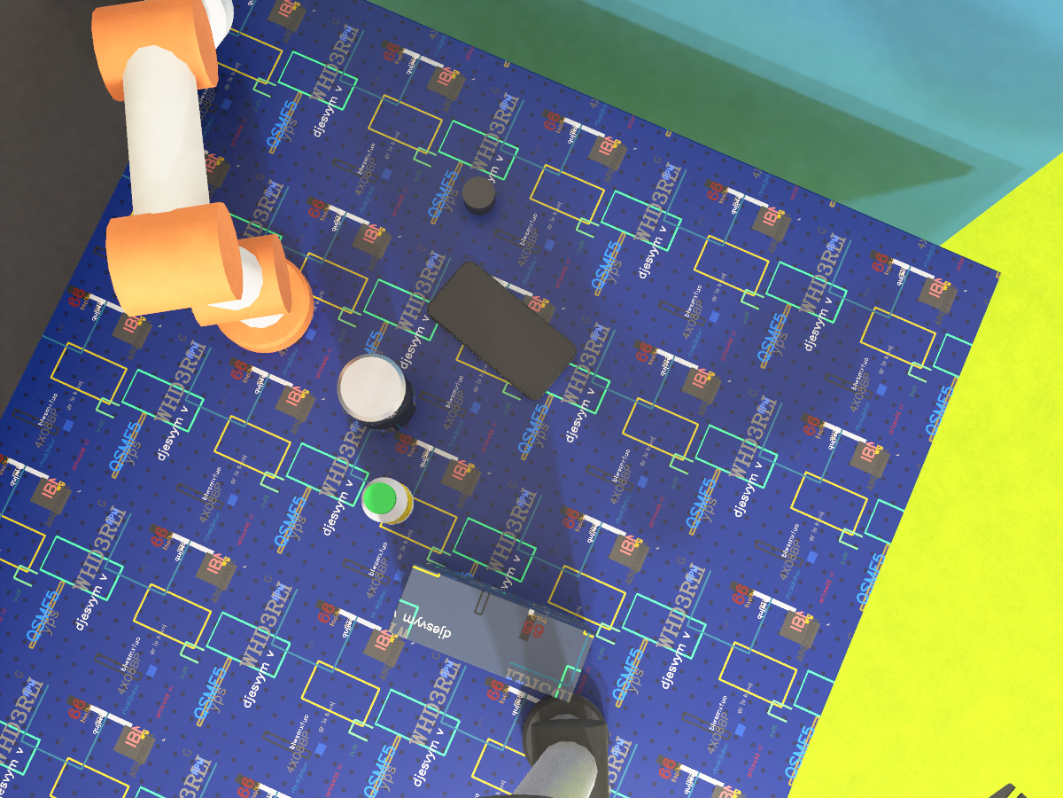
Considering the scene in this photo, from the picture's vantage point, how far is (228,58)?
1.384 m

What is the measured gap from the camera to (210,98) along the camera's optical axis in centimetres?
137.9

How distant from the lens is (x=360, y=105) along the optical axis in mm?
1378

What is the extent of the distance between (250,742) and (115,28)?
0.701 m

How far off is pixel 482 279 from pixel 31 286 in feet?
1.491

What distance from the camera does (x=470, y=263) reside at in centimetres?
134.8

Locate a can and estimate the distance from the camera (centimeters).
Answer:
[376, 393], 121.7 centimeters

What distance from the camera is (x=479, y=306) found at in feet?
4.405

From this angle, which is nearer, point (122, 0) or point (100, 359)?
point (122, 0)

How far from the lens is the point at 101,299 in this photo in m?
1.352

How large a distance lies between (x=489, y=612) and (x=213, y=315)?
0.385 m

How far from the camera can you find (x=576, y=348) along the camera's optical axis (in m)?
1.338

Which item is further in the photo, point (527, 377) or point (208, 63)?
point (527, 377)

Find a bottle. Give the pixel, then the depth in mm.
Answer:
(387, 501), 1211 mm

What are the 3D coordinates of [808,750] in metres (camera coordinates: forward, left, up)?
(2.177, -0.473, -0.600)

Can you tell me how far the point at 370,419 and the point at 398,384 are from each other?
0.043 metres

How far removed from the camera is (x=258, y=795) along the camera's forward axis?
128.9cm

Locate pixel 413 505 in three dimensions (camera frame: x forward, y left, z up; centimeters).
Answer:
(132.1, 12.3, -11.1)

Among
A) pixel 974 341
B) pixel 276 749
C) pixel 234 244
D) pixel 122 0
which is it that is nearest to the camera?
pixel 234 244
